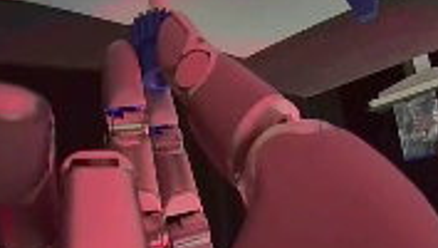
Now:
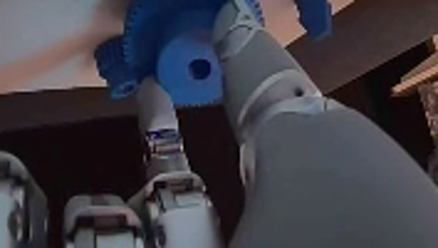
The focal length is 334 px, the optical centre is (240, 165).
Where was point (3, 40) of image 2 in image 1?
out of view
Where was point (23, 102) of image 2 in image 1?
[23, 25]
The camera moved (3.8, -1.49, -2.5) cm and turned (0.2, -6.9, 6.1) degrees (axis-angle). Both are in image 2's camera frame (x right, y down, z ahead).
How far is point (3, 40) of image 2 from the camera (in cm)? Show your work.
Same point in image 1: out of view, so can't triangulate
Estimated depth ≈ 11.4 cm
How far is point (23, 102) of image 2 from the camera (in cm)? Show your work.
Same point in image 1: (23, 25)
Lens distortion: too large to triangulate
Estimated depth ≈ 18.7 cm
